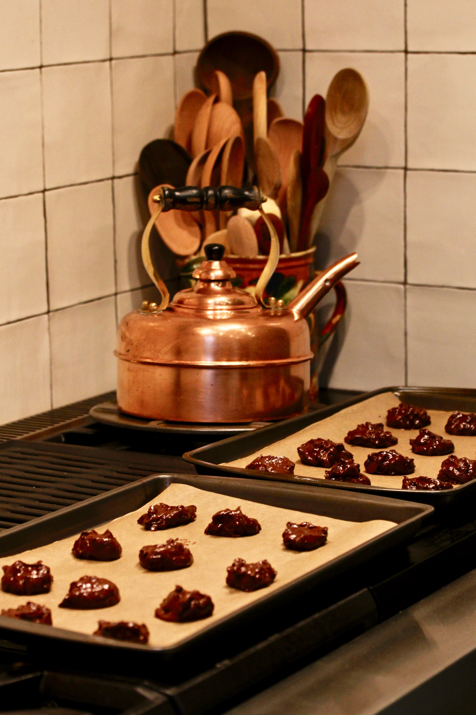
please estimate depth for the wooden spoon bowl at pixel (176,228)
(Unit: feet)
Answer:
6.4 ft.
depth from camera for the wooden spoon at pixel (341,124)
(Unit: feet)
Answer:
6.3 ft.
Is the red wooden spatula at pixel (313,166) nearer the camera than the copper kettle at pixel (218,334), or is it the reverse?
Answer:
The copper kettle.
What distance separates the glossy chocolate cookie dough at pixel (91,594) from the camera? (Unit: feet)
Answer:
4.1 ft.
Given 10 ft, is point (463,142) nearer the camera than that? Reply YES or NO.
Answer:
YES.
